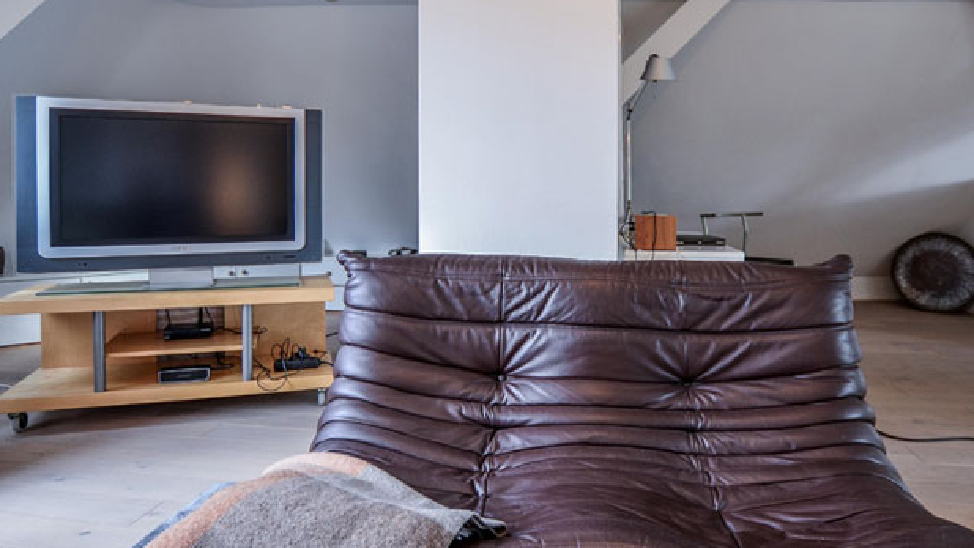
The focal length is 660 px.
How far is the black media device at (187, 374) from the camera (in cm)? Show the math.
Edge pixels: (157, 375), (211, 372)
Actual size ≈ 23.5 cm
Apparent size = √((211 − 157)² + (375 − 372)²) = 54 px
Distance = focal length × actual size / apparent size = 660 × 23.5 / 54 = 287.2 cm
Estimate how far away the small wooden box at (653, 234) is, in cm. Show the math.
Edge pixels: (633, 232), (677, 232)
Actual size ≈ 17.8 cm
Apparent size = 677 − 633 = 44 px
Distance = focal length × actual size / apparent size = 660 × 17.8 / 44 = 267.0 cm
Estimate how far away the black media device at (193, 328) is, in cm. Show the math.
Edge pixels: (161, 329), (215, 324)
Actual size ≈ 25.2 cm
Apparent size = √((215 − 161)² + (329 − 324)²) = 54 px
Distance = focal length × actual size / apparent size = 660 × 25.2 / 54 = 308.0 cm
